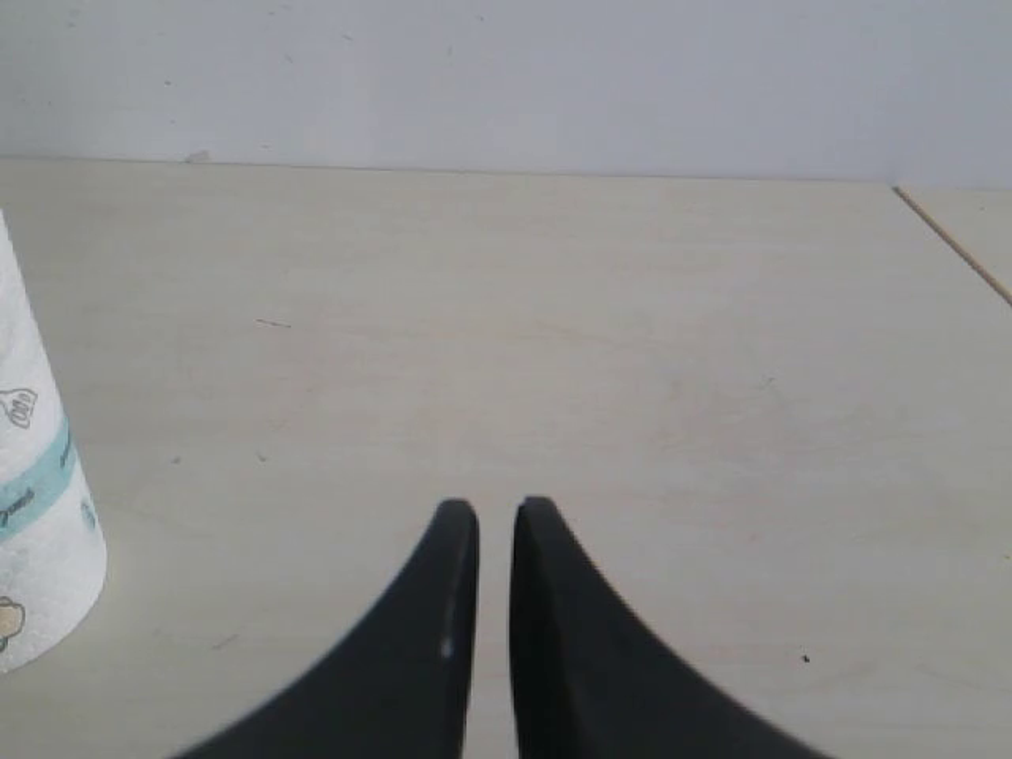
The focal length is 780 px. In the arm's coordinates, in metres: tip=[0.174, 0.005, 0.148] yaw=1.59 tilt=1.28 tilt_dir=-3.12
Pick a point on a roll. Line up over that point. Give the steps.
Roll: at (33, 475)
Where the gripper would land: below the picture
Error right in the picture ≈ -0.153 m
Error up in the picture ≈ 0.106 m
Picture right, in the arm's axes = (cos(yaw), sin(yaw)) = (cos(1.59), sin(1.59)) = (-0.019, 1.000)
Picture up, in the arm's axes = (-sin(yaw), cos(yaw)) = (-1.000, -0.019)
Move = error right · picture right + error up · picture up = -0.153 · (-0.019, 1.000) + 0.106 · (-1.000, -0.019) = (-0.103, -0.155) m
Target = tip + move = (0.174, 0.005) + (-0.103, -0.155) = (0.071, -0.150) m
Length of the move = √((-0.103)² + (-0.155)²) = 0.186 m
Lined up to begin with (within 0.02 m)? 0.186 ≥ 0.02, so no
